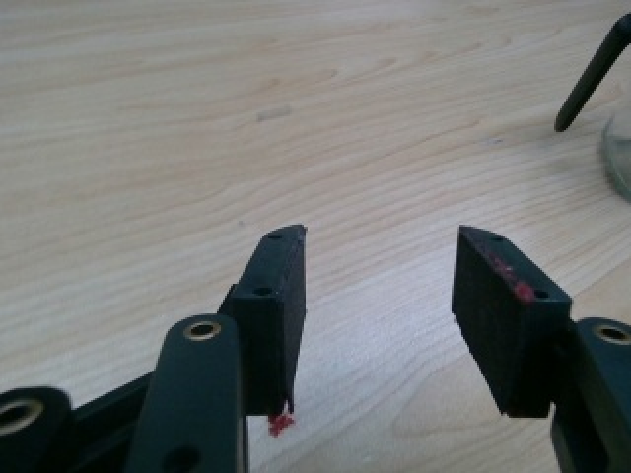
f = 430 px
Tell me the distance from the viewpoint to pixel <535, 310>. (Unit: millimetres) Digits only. 67
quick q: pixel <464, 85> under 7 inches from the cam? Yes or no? No.
